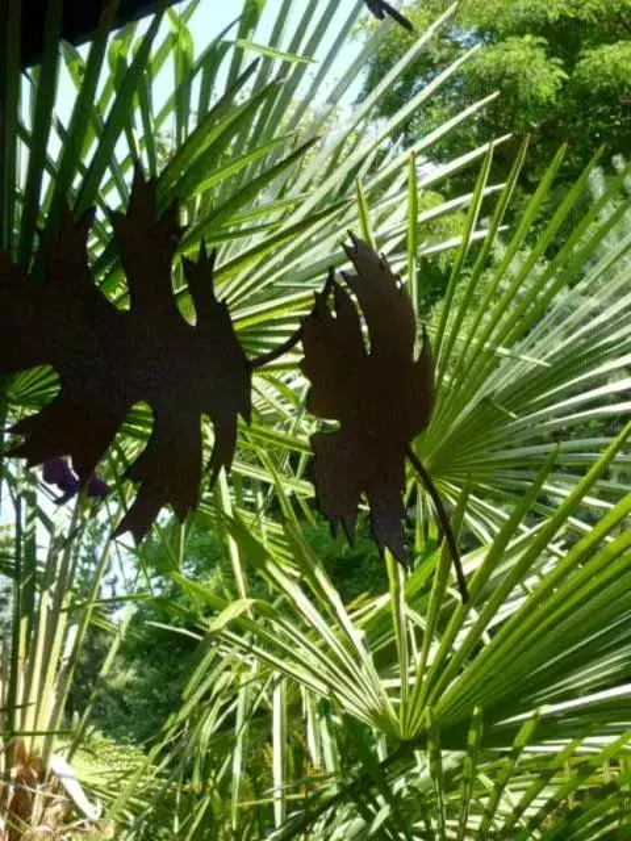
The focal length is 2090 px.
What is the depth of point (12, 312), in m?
0.920
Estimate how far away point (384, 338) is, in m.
1.022
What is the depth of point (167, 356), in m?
0.962
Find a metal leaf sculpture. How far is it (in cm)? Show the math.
Pixel: (366, 394)
Opposite edges: (363, 242), (381, 549)
Apparent size = sqrt((381 - 363)**2 + (549 - 242)**2) = 308 px
Actual size ~ 15.0 cm
Distance = focal length * actual size / apparent size = 2090 * 15.0 / 308 = 101.8 cm
